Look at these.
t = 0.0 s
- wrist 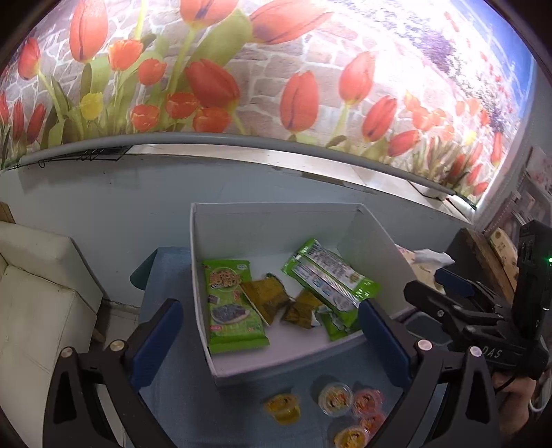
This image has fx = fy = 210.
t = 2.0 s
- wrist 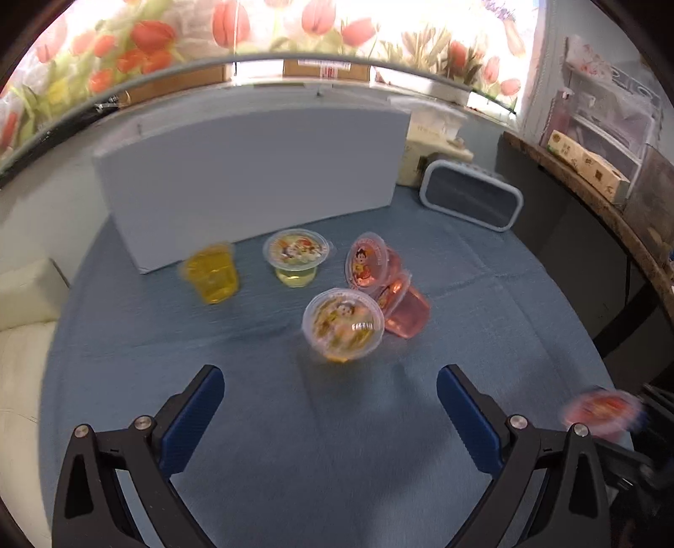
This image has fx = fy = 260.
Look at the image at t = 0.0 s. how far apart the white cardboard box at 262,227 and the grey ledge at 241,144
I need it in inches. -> about 5.1 inches
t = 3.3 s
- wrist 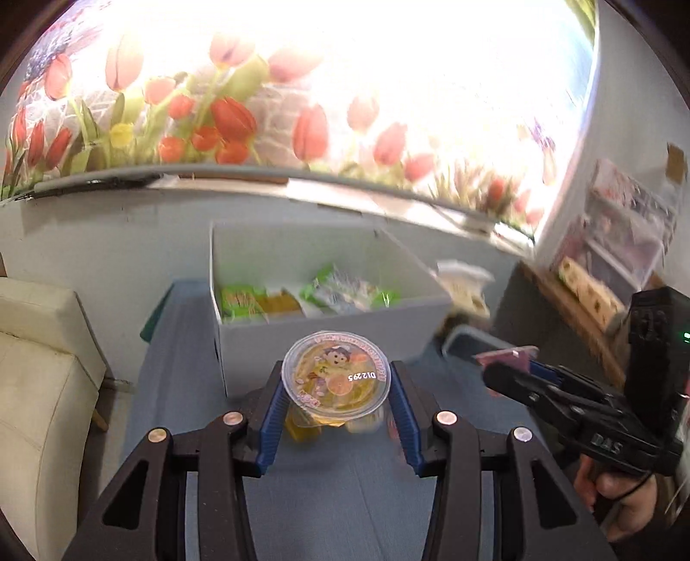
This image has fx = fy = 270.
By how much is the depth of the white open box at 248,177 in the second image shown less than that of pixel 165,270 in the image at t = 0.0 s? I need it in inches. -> 5.1 inches
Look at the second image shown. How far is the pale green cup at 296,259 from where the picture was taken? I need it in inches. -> about 7.1 inches
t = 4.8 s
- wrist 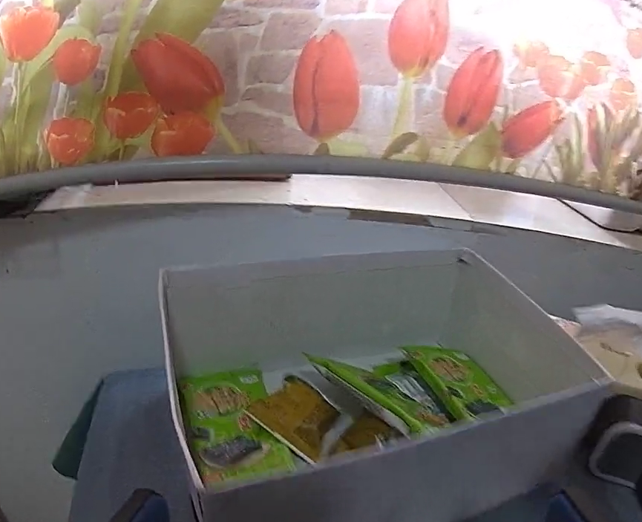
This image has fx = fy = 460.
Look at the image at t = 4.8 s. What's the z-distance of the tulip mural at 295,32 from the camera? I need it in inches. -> about 14.3 inches
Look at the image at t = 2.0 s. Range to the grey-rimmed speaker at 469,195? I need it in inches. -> about 10.9 inches
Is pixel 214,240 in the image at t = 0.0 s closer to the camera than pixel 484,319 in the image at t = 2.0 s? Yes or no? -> no
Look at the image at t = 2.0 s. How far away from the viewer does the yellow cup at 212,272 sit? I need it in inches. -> about 6.7 inches
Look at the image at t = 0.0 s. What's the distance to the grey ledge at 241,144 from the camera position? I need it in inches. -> about 11.6 inches
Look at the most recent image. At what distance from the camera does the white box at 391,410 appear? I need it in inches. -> about 12.9 inches
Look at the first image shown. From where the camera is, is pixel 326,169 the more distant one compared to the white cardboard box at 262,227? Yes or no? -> yes
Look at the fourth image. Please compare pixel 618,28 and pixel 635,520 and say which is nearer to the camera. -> pixel 635,520
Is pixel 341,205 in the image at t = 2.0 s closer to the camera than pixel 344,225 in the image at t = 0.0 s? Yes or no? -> yes
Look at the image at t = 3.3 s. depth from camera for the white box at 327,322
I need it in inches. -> about 9.6 inches
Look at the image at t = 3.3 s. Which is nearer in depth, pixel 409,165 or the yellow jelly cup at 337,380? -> the yellow jelly cup at 337,380
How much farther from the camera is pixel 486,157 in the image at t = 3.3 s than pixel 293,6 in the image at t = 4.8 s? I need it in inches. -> 4.8 inches
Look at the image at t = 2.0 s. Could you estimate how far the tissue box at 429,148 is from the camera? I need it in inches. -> about 11.4 inches
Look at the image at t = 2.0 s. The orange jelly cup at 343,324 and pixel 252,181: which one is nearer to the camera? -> the orange jelly cup at 343,324
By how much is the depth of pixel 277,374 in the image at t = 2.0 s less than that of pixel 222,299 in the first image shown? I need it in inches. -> 5.0 inches
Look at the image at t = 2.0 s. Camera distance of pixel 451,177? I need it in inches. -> about 10.6 inches
